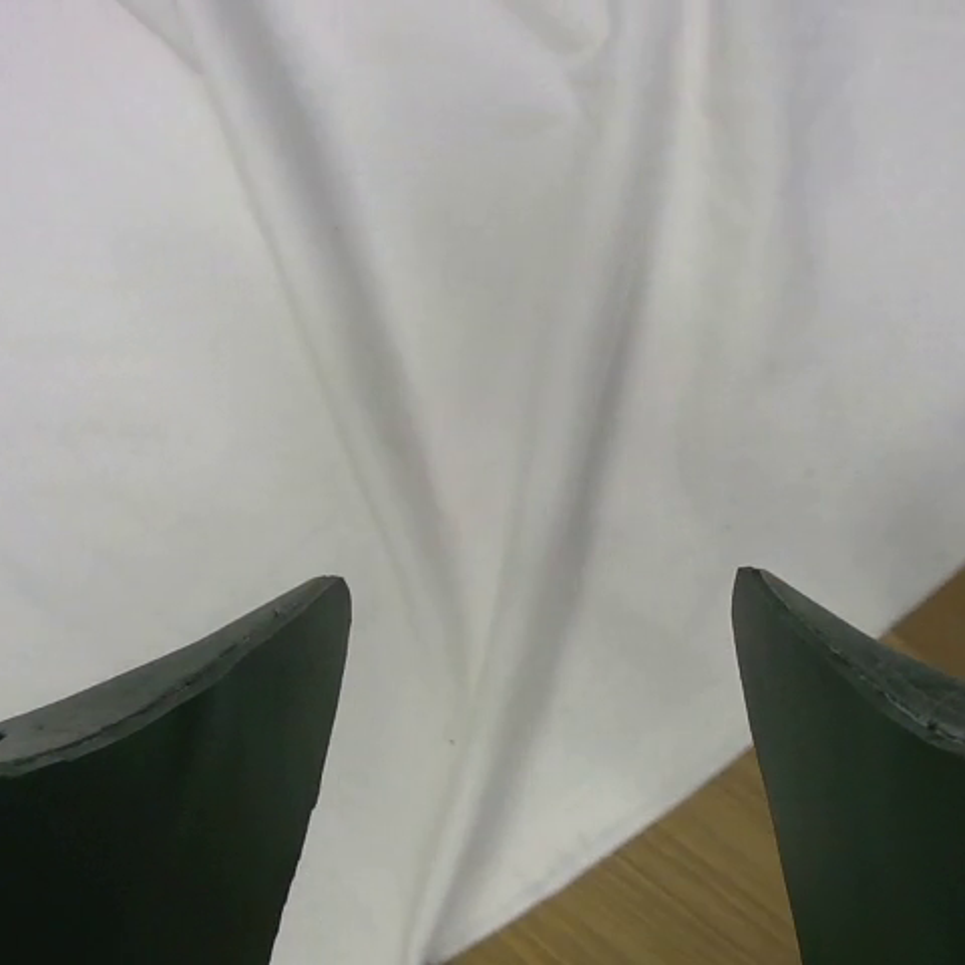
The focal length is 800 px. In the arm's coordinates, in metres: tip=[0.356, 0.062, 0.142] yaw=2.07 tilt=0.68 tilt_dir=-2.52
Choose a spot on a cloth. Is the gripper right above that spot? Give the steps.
Cloth: pixel (529, 316)
Going straight down, the gripper lands at: (588, 478)
Error right in the image ≈ -0.017 m
Error up in the image ≈ 0.052 m
Image right, in the arm's axes = (cos(yaw), sin(yaw)) = (cos(2.07), sin(2.07)) = (-0.479, 0.878)
Image up, in the arm's axes = (-sin(yaw), cos(yaw)) = (-0.878, -0.479)
Move = error right × image right + error up × image up = -0.017 × (-0.479, 0.878) + 0.052 × (-0.878, -0.479) = (-0.038, -0.040) m
Goal = tip + move = (0.356, 0.062) + (-0.038, -0.040) = (0.318, 0.022) m
Distance to move = √((-0.038)² + (-0.040)²) = 0.055 m
Lined up (within 0.02 m)? 0.055 ≥ 0.02, so no
